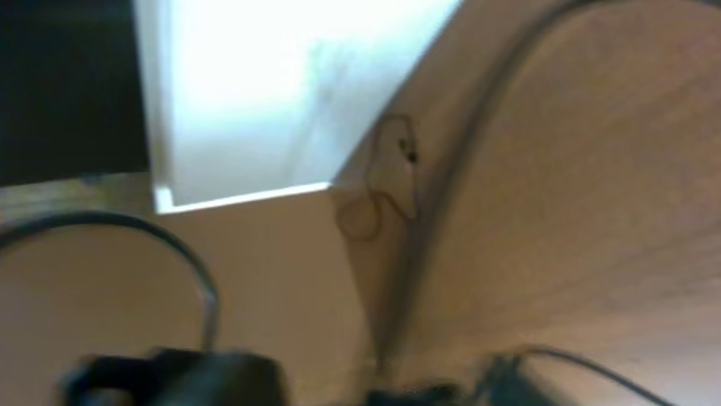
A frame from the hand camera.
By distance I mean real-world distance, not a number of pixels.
Could you work out the distance between point (519,237) and point (570,78)? Roughly is fine. -> Best guess: 0.20 m.
From where the camera stands, is point (648,253) or point (425,266) closer? -> Should be point (648,253).
Which is more close to camera, point (103,15) or point (570,78)? -> It looks like point (570,78) is nearer.
farther from camera: point (519,237) or point (20,304)? -> I think point (20,304).
Along the viewing direction, how far away is point (692,227)? Roughly is fine. -> 0.39 m or so.
